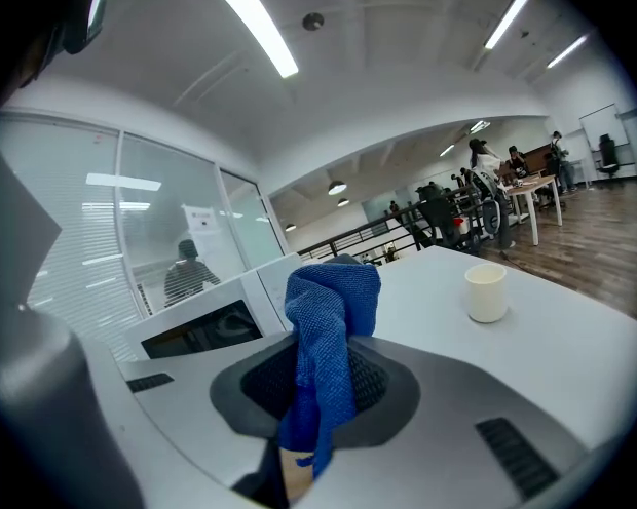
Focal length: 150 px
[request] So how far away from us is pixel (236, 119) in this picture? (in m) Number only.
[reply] 1.83
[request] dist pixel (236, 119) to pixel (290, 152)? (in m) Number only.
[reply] 1.04
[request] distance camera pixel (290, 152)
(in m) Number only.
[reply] 2.26
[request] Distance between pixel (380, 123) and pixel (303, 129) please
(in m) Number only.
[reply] 1.23
